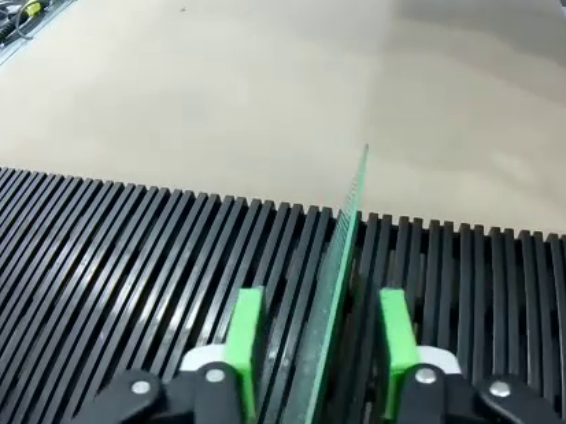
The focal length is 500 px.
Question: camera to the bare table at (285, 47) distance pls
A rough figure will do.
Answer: Approx. 16 inches.

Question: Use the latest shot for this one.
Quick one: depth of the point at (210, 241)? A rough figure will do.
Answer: Approx. 10 inches.

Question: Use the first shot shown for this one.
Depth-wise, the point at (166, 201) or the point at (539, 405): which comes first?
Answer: The point at (539, 405).

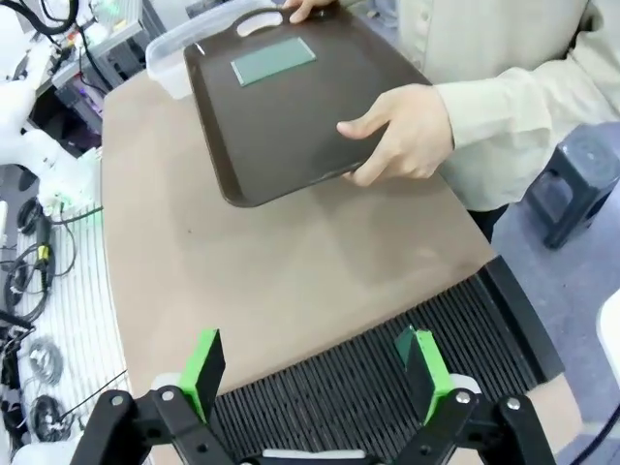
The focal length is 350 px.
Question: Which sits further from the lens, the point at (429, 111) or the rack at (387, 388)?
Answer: The rack at (387, 388).

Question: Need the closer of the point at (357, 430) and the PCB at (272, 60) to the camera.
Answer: The point at (357, 430).

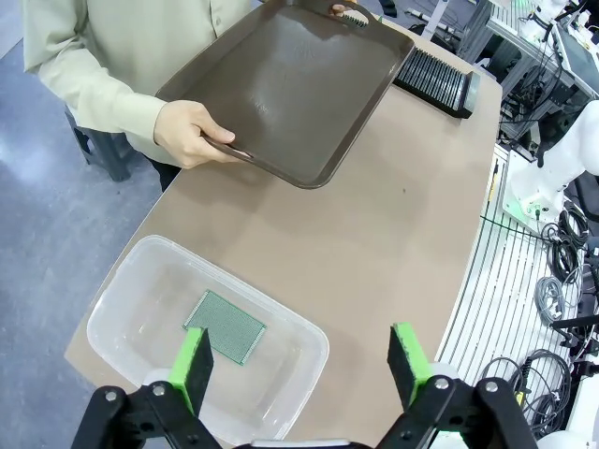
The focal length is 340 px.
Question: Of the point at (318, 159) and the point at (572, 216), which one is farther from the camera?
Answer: The point at (572, 216).

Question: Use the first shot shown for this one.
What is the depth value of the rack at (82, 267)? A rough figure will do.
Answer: Approx. 10 inches.

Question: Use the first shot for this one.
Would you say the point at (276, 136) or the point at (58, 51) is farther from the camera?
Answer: The point at (58, 51).

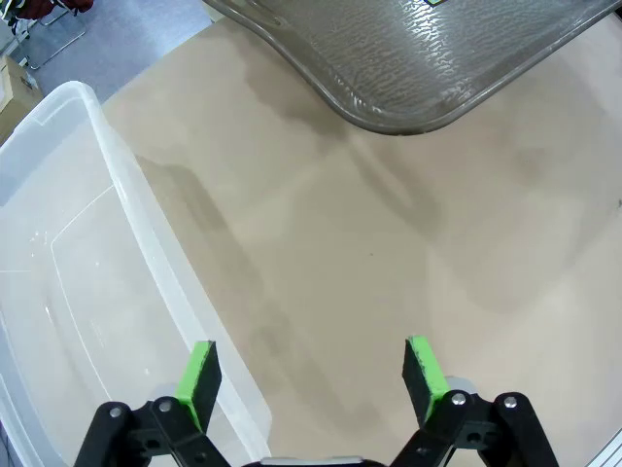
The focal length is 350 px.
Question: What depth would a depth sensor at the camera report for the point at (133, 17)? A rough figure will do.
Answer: Approx. 56 inches.

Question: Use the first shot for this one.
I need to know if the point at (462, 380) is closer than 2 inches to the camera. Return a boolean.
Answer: False

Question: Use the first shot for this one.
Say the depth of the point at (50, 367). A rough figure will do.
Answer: Approx. 8 inches.

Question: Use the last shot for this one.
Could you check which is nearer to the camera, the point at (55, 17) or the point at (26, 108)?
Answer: The point at (26, 108).

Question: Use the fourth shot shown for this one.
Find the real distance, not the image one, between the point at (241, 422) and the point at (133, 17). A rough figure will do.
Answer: Approx. 79 inches.

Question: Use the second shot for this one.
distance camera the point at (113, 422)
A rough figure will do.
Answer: Approx. 3 inches.

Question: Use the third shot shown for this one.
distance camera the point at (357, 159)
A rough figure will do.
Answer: Approx. 27 inches.

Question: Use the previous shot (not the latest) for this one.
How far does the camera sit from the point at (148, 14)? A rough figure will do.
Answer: Approx. 17 inches.

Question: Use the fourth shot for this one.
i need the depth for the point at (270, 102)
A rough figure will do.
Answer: Approx. 11 inches.

